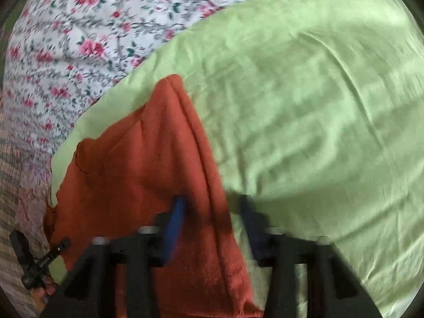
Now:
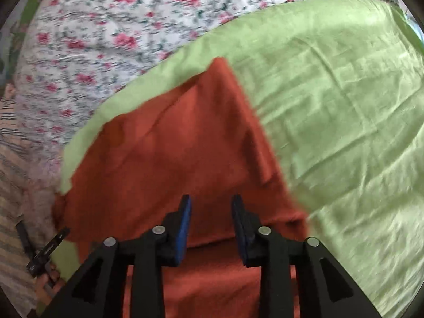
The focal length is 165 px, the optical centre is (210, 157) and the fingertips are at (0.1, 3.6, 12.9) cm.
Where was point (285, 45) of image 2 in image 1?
[288, 44]
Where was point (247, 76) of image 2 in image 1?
[229, 95]
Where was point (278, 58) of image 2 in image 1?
[277, 66]
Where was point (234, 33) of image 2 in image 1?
[218, 28]
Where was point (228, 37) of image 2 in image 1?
[211, 35]
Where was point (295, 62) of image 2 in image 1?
[303, 73]
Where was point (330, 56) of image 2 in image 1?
[353, 64]
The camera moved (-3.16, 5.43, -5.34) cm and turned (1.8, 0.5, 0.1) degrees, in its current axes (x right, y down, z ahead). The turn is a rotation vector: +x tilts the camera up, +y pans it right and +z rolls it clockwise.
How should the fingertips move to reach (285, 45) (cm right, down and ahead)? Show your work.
In image 1: (288, 44)
Lens distortion: too large to triangulate
Estimated depth ≈ 18.0 cm
Right of the camera ≈ 10.7 cm
Down from the camera ≈ -16.3 cm
From the fingertips = (right, down, depth) - fingertips = (10.7, -16.3, 18.0) - (0.1, 3.6, 12.9) = (10.6, -19.9, 5.1) cm
Between the fingers? no
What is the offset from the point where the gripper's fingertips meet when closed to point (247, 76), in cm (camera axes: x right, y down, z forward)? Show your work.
In image 1: (229, 95)
Lens distortion: too large to triangulate
Estimated depth ≈ 19.5 cm
Right of the camera ≈ 4.8 cm
Down from the camera ≈ -10.6 cm
From the fingertips = (right, down, depth) - fingertips = (4.8, -10.6, 19.5) - (0.1, 3.6, 12.9) = (4.7, -14.2, 6.6) cm
Between the fingers? no
